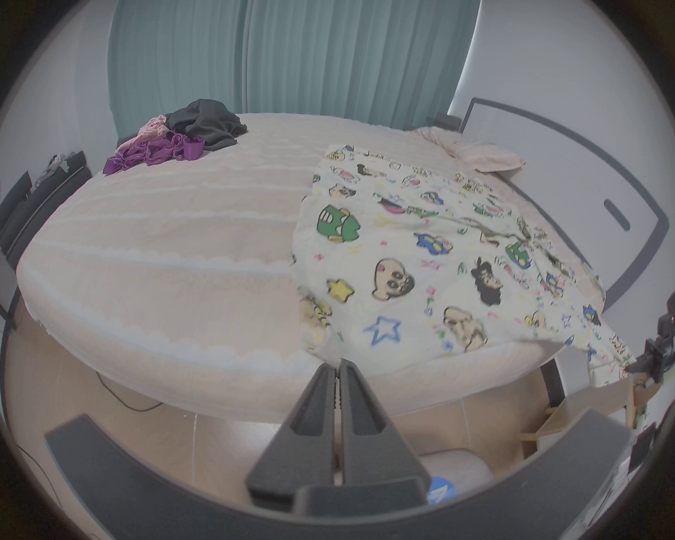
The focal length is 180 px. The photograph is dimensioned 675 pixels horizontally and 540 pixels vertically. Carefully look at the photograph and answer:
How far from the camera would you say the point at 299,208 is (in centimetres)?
21.7

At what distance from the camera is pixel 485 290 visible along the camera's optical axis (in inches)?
6.63

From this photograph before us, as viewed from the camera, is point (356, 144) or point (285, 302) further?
point (356, 144)

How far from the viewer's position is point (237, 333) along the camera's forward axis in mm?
113

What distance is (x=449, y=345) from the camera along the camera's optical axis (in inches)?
4.93

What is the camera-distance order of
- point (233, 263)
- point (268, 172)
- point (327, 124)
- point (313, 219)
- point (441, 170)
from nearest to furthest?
1. point (233, 263)
2. point (313, 219)
3. point (268, 172)
4. point (441, 170)
5. point (327, 124)

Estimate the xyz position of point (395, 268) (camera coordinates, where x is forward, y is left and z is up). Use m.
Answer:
(0.167, -0.056, 0.002)

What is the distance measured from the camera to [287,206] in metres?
0.217

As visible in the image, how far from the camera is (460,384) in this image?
134 millimetres

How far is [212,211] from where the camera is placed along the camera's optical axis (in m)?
0.192

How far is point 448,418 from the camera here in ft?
1.333

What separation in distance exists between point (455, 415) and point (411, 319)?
594 mm

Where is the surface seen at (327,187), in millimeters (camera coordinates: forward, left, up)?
(260, 13, 124)

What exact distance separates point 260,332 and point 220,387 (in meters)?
0.050

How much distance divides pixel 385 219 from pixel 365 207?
1.11 inches

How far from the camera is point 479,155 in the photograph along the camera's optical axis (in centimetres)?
64.0

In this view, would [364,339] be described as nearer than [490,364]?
Yes

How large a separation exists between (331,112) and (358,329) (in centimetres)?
169.3

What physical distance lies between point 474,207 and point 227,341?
445 millimetres

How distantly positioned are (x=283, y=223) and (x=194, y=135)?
43.1cm

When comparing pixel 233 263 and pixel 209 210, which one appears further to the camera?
pixel 209 210

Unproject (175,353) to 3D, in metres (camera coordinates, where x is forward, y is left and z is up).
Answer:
(0.097, 0.115, -0.060)

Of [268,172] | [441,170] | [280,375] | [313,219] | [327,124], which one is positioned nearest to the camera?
[280,375]
